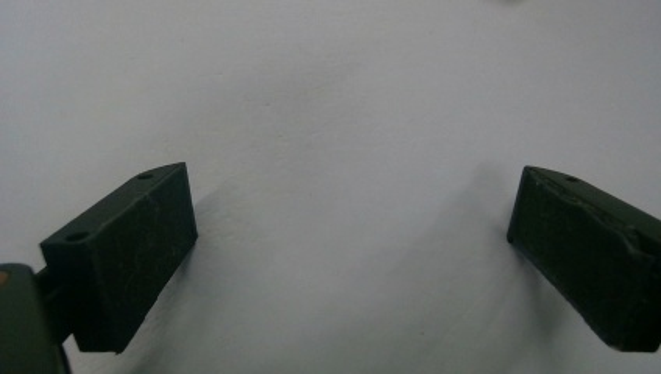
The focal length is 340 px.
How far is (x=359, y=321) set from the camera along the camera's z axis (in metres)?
0.090

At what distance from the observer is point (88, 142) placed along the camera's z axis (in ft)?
0.358

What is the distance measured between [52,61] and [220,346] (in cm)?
11.8

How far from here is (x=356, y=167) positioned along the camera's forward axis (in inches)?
4.26

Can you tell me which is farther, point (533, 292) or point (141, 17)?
point (141, 17)

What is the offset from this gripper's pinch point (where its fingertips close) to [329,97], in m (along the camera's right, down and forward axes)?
(-0.010, -0.034, 0.007)

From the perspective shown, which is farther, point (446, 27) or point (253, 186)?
point (446, 27)

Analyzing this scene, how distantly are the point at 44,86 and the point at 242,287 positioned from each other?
101 mm

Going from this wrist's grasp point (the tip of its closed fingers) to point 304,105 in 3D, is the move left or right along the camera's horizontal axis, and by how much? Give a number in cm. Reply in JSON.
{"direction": "left", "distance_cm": 1.9}

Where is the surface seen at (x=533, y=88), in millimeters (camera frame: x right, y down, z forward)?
(75, -37, 124)

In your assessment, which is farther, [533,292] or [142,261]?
[533,292]

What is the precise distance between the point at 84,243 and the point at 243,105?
0.074 m

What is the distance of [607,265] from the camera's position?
0.202ft

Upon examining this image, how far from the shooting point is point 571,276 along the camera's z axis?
0.071 meters

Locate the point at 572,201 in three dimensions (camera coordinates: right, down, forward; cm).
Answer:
(5.0, 0.3, 7.0)

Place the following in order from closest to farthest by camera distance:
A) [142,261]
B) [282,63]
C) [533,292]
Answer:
[142,261] < [533,292] < [282,63]

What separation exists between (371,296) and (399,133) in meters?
0.054

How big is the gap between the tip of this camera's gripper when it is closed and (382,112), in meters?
0.029

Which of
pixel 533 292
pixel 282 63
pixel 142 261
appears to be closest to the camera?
pixel 142 261

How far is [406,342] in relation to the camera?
8.8 centimetres

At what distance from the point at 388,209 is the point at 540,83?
0.079 m

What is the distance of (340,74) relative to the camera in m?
0.124

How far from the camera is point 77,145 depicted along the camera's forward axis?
0.356ft

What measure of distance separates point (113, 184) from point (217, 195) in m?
0.033

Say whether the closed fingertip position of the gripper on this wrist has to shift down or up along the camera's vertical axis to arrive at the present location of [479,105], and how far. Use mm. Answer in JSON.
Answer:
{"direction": "up", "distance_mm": 31}

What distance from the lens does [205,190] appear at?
103 millimetres

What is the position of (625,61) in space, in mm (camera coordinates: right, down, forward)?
(115, -49, 131)
